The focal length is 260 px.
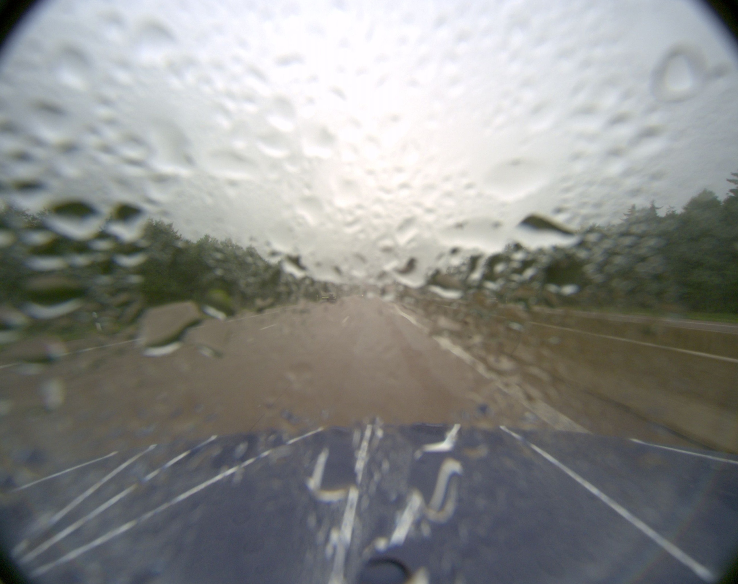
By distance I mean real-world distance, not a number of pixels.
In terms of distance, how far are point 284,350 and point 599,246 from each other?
61.7 m

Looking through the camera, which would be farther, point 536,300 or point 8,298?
point 536,300

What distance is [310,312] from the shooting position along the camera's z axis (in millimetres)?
23182

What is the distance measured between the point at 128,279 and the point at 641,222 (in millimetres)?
75924

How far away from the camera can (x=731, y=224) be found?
105 ft

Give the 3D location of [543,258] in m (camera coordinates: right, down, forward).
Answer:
(47.24, -9.79, 70.65)

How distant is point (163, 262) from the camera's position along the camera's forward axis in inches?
1466

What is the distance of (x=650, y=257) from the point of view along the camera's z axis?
41.1 meters

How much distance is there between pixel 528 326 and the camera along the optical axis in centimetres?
903

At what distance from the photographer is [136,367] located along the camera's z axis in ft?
20.9

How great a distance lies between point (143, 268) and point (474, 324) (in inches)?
1452

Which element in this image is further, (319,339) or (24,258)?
(24,258)

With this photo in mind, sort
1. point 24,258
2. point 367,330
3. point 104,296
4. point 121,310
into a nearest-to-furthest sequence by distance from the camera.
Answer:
point 367,330, point 24,258, point 104,296, point 121,310

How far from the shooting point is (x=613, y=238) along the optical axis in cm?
4705

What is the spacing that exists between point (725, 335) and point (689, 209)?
2194 inches

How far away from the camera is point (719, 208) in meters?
34.0

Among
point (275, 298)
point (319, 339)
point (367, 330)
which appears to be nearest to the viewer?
point (319, 339)

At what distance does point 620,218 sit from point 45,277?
9059 cm

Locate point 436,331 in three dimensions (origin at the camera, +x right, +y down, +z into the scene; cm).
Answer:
(266, 146, 1046)

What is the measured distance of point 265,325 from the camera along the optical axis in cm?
1402

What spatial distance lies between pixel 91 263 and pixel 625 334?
126 feet

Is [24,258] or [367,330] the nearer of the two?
[367,330]

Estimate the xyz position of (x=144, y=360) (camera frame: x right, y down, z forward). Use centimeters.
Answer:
(-620, 180, 712)
